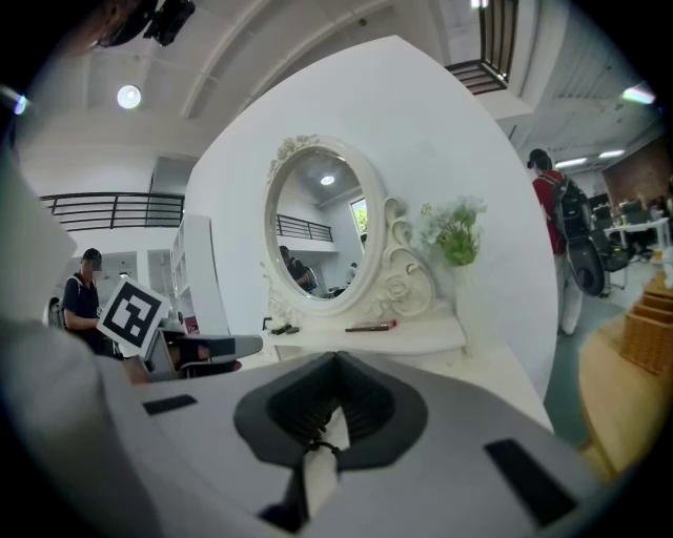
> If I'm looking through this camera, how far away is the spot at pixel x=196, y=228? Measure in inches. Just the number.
45.7
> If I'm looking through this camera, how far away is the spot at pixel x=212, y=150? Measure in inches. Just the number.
52.9
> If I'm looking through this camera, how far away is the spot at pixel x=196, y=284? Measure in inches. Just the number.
42.7
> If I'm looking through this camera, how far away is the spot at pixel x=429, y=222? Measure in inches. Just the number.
10.7
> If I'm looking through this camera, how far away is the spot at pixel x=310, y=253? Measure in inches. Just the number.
23.6
